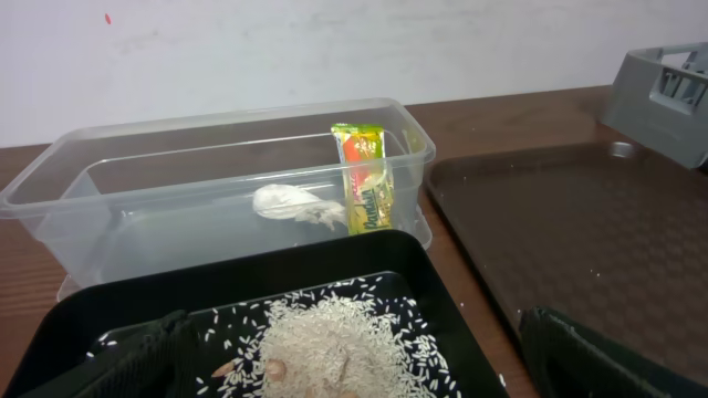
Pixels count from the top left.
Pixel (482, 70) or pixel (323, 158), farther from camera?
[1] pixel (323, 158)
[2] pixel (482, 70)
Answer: [2]
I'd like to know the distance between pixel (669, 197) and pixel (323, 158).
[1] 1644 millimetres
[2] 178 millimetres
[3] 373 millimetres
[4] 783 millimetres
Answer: [3]
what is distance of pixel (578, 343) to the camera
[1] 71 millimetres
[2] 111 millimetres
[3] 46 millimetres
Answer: [1]
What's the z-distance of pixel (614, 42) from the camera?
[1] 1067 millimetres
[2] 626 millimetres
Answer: [2]
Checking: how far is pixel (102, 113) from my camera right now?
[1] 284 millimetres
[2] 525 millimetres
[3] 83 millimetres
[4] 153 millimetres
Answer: [2]
